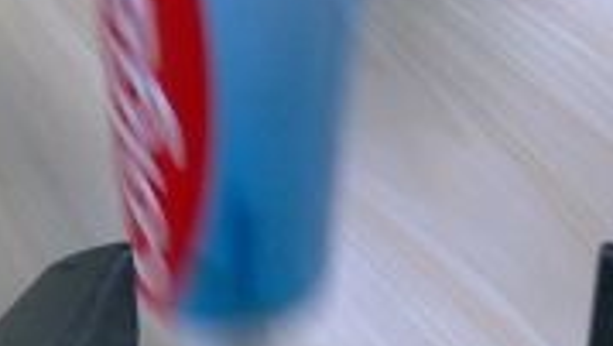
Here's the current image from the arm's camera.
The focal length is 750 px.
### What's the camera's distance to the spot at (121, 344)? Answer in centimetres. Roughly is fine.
About 9 centimeters.

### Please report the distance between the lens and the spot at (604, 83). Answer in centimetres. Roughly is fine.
About 23 centimeters.

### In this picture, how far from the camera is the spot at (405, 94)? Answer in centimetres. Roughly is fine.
About 24 centimeters.

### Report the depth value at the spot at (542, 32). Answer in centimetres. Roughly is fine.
About 25 centimeters.

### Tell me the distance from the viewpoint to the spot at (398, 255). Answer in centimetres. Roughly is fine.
About 20 centimeters.

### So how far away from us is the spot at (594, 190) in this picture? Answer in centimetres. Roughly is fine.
About 21 centimeters.

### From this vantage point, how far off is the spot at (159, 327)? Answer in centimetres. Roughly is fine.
About 19 centimeters.

